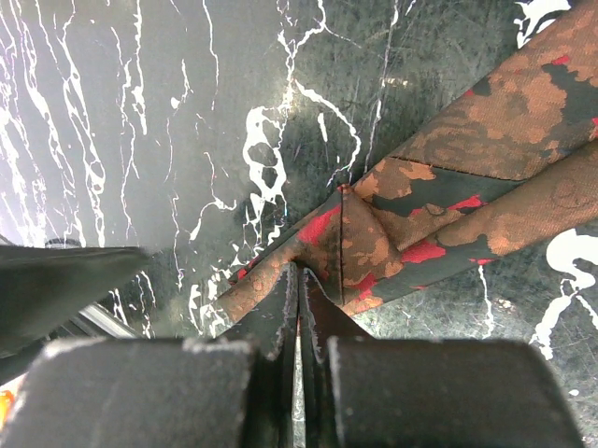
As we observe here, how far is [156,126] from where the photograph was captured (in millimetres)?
207

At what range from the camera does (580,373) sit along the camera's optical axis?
12.5cm

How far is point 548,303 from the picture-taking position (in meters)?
0.12

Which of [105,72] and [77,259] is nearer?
[77,259]

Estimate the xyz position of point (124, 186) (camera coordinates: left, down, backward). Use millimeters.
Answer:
(120, -28, -245)

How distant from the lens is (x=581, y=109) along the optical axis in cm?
9.0

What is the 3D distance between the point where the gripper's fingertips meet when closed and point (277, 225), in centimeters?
3.8

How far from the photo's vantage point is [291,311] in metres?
0.10

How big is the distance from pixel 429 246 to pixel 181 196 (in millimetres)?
145

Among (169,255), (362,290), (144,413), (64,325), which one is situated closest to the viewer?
(144,413)

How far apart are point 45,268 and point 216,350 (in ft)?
0.52

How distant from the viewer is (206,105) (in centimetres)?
18.0

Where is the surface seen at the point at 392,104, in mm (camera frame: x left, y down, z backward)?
(-32, -44, -131)

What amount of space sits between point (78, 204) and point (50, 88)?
3.48 inches

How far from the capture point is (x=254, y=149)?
173 mm

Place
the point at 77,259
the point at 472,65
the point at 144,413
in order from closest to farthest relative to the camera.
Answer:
the point at 144,413 < the point at 472,65 < the point at 77,259

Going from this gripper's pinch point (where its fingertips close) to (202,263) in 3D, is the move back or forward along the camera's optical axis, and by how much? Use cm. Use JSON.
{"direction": "forward", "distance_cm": 7.5}

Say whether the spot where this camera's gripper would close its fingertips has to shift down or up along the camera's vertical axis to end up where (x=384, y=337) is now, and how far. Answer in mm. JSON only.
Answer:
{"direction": "down", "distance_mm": 32}

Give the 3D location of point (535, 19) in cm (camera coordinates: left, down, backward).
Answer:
(-6.5, -5.9, -10.1)

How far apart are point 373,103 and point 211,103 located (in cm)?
8.4

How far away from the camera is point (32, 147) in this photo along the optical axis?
0.31m

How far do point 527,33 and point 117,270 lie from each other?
0.19 meters

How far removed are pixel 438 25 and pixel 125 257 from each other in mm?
166

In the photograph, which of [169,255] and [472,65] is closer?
[472,65]

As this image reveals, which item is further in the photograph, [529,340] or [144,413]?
[529,340]

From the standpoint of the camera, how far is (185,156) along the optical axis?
0.661ft

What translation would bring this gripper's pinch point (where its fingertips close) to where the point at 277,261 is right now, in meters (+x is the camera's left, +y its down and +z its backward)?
(0.009, -0.005, -0.005)
